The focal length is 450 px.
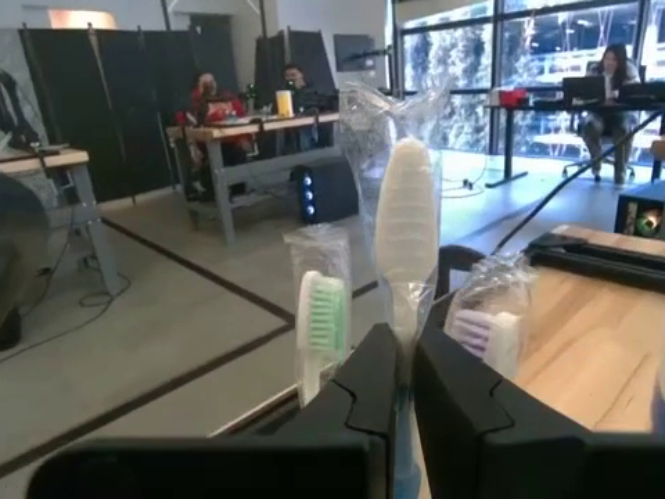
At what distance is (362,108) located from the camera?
0.096 metres

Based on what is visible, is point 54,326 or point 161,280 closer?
point 54,326

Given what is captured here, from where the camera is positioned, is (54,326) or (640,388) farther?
(54,326)

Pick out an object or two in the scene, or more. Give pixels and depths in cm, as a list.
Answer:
- wrapped toothbrush [406, 208]: 9.2 cm

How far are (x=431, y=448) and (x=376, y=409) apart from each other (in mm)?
26

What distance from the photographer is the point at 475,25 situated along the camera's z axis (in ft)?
15.248

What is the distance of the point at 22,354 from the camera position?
2271 millimetres

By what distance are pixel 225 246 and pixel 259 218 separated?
0.663 m

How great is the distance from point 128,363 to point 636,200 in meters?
2.481

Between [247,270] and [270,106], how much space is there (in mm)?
1524

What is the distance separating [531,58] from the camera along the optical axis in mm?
4324

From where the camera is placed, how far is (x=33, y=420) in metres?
1.787

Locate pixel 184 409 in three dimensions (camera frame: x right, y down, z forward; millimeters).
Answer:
(-559, 610, 1739)

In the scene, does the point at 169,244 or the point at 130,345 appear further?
the point at 169,244

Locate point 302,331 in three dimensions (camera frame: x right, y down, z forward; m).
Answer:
(-0.010, 0.029, 0.160)

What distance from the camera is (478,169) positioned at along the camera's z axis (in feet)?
15.040

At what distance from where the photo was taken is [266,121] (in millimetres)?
3370

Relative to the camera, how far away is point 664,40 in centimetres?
350.6
